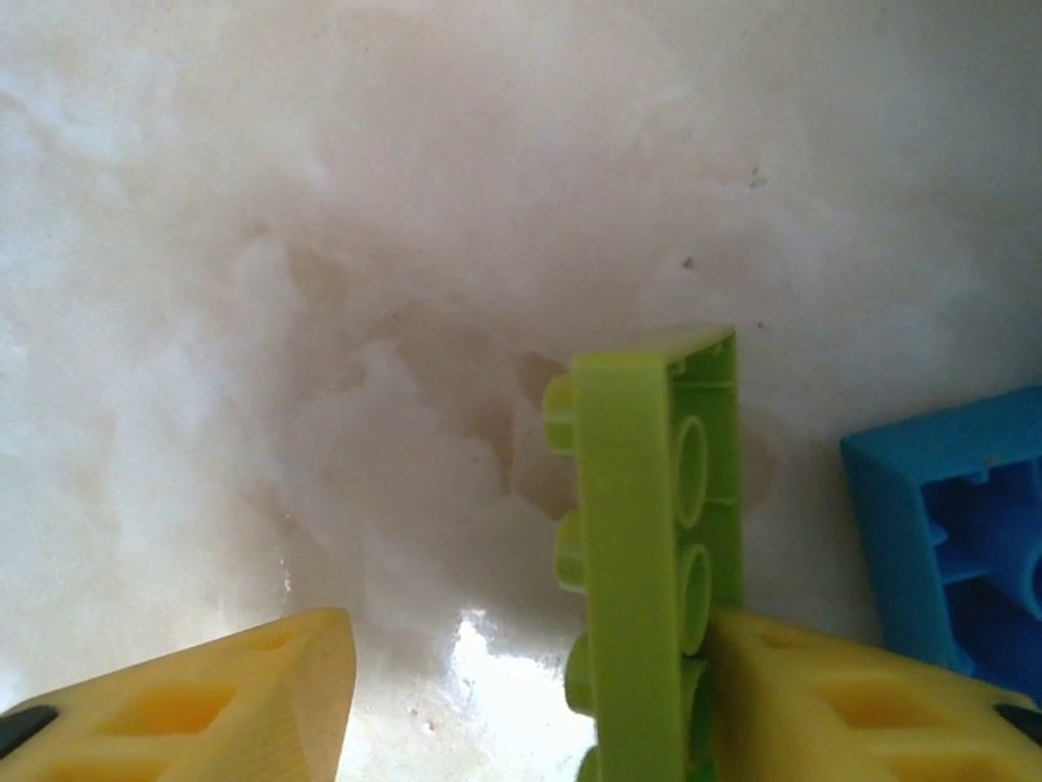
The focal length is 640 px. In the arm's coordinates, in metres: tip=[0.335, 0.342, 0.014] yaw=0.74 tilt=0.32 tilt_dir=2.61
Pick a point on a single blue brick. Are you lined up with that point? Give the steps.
Single blue brick: at (953, 540)
Going straight down, the gripper lands at: (528, 625)
Gap right in the image ≈ 0.051 m
Gap up in the image ≈ 0.021 m
Image right, in the arm's axes = (cos(yaw), sin(yaw)) = (cos(0.74), sin(0.74)) = (0.738, 0.674)
Image up, in the arm's axes = (-sin(yaw), cos(yaw)) = (-0.674, 0.738)
Move = gap right * image right + gap up * image up = 0.051 * (0.738, 0.674) + 0.021 * (-0.674, 0.738) = (0.023, 0.050) m
Goal = tip + move = (0.335, 0.342) + (0.023, 0.050) = (0.358, 0.392) m
Length of the move = sqrt(0.023^2 + 0.050^2) = 0.055 m
Lined up (within 0.02 m)? 0.055 >= 0.02, so no
